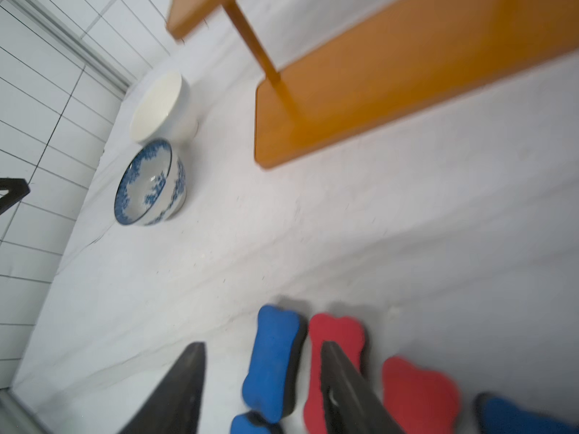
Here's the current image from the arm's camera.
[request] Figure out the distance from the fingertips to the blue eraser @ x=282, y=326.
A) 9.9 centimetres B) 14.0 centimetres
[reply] A
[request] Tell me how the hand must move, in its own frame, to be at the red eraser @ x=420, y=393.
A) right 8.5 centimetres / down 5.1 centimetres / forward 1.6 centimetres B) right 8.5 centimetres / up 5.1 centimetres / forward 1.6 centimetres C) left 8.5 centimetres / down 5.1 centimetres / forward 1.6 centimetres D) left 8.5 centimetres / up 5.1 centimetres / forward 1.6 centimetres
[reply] A
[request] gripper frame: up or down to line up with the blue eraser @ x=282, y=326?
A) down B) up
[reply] A
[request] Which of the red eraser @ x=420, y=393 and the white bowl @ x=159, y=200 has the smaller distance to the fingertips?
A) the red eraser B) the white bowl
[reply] A
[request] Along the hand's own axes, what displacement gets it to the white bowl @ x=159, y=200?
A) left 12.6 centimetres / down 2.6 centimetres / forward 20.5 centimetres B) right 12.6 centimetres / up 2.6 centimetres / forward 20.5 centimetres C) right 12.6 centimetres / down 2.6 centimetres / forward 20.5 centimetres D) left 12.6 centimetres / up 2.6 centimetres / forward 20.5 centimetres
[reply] A
